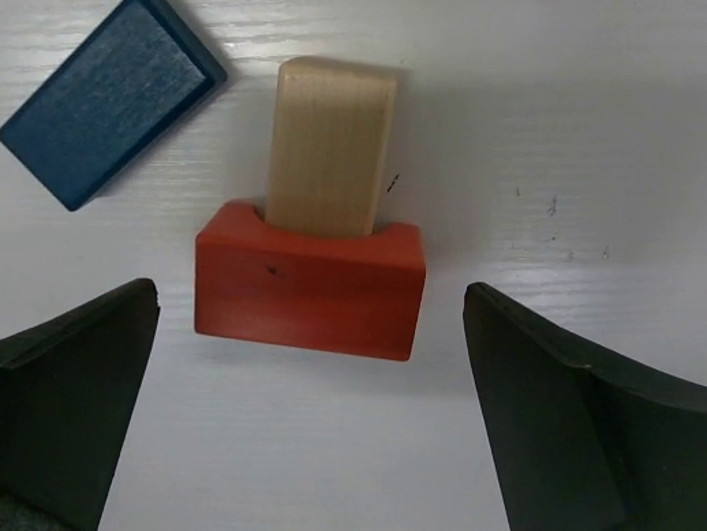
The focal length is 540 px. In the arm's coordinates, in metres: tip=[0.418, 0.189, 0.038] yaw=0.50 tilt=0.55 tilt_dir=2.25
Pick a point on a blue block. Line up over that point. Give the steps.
Blue block: pixel (142, 68)
Going straight down, the gripper lands at: (307, 294)
Offset right in the image ≈ -0.042 m
Offset up in the image ≈ 0.061 m
Image right, in the arm's axes = (cos(yaw), sin(yaw)) = (cos(0.50), sin(0.50)) = (0.878, 0.479)
Image up, in the arm's axes = (-sin(yaw), cos(yaw)) = (-0.479, 0.878)
Move = offset right × image right + offset up × image up = -0.042 × (0.878, 0.479) + 0.061 × (-0.479, 0.878) = (-0.066, 0.033) m
New position = tip + move = (0.418, 0.189) + (-0.066, 0.033) = (0.352, 0.222) m
Length of the move = √((-0.066)² + 0.033²) = 0.074 m
Already lined up (within 0.02 m)? 0.074 ≥ 0.02, so no
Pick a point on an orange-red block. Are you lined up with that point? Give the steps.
Orange-red block: pixel (279, 287)
Going straight down, the gripper lands at: (307, 294)
Offset right in the image ≈ -0.006 m
Offset up in the image ≈ 0.006 m
Image right, in the arm's axes = (cos(yaw), sin(yaw)) = (cos(0.50), sin(0.50)) = (0.878, 0.479)
Image up, in the arm's axes = (-sin(yaw), cos(yaw)) = (-0.479, 0.878)
Move = offset right × image right + offset up × image up = -0.006 × (0.878, 0.479) + 0.006 × (-0.479, 0.878) = (-0.008, 0.002) m
New position = tip + move = (0.418, 0.189) + (-0.008, 0.002) = (0.410, 0.191) m
Length of the move = √((-0.008)² + 0.002²) = 0.008 m
Lined up (within 0.02 m)? 0.008 < 0.02, so yes
